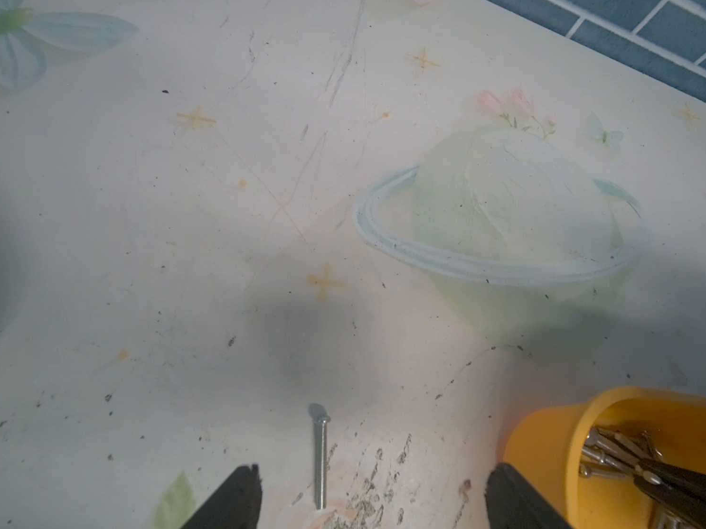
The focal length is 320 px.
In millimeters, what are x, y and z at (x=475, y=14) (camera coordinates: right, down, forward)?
(127, -238, 337)

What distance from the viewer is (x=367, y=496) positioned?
0.166 metres

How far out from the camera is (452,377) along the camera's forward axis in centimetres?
19.7

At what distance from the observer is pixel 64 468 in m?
0.150

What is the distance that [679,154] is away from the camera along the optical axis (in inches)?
13.09

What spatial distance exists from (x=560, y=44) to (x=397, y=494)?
43.8 centimetres

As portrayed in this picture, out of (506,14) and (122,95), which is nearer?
(122,95)

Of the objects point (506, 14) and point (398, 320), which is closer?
point (398, 320)

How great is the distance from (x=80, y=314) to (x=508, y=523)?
20.9cm

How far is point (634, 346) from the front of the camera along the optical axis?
0.765ft

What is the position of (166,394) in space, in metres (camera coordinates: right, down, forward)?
(-0.096, 0.064, 0.167)

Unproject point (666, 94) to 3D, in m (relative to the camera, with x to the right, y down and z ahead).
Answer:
(0.368, -0.185, 0.365)

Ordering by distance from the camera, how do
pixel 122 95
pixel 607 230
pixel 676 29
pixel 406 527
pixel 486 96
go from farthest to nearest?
pixel 676 29
pixel 486 96
pixel 607 230
pixel 122 95
pixel 406 527

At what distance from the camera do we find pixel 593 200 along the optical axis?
0.278 m

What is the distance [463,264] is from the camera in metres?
0.228

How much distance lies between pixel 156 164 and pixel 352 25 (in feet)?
0.650

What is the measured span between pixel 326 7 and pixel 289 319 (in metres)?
0.256

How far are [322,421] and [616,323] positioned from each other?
23.8 centimetres

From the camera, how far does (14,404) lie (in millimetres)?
155

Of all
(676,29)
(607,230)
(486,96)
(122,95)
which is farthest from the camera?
(676,29)

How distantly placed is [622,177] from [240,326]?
0.361 m

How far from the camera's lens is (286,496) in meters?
0.160

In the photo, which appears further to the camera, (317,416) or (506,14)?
(506,14)
